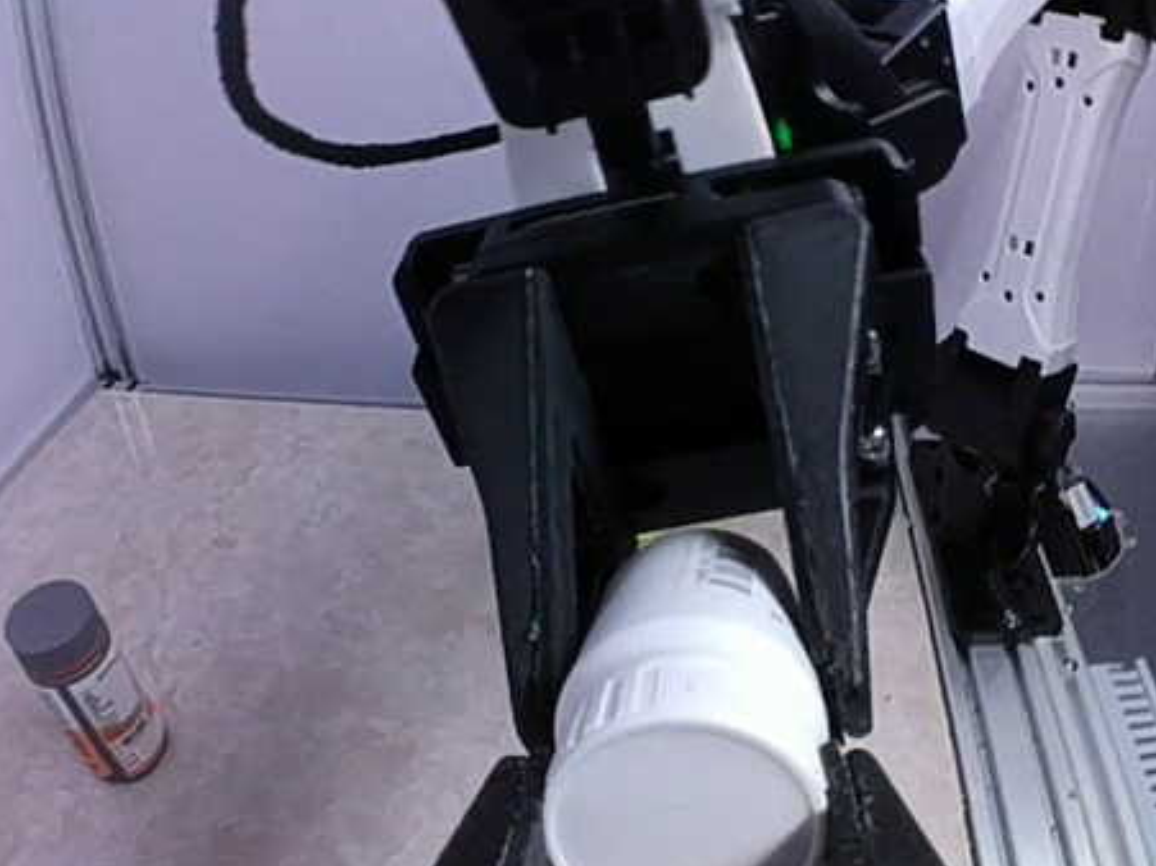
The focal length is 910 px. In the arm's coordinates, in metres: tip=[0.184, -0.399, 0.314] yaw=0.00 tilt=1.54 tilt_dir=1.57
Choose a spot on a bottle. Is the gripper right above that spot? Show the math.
Bottle: pixel (57, 631)
Where the gripper would land: (683, 792)
Offset right in the picture: about -0.293 m
Offset up in the picture: about 0.182 m
Picture right, in the arm's axes = (cos(yaw), sin(yaw)) = (cos(0.00), sin(0.00)) = (1.000, 0.000)
Picture up, in the arm's axes = (-sin(yaw), cos(yaw)) = (0.000, 1.000)
Move = offset right * picture right + offset up * picture up = -0.293 * (1.000, 0.000) + 0.182 * (0.000, 1.000) = (-0.293, 0.182) m
Goal = tip + move = (0.184, -0.399) + (-0.293, 0.182) = (-0.109, -0.217) m
Distance to move = sqrt((-0.293)^2 + 0.182^2) = 0.345 m
Lined up (within 0.02 m)? 0.345 >= 0.02, so no
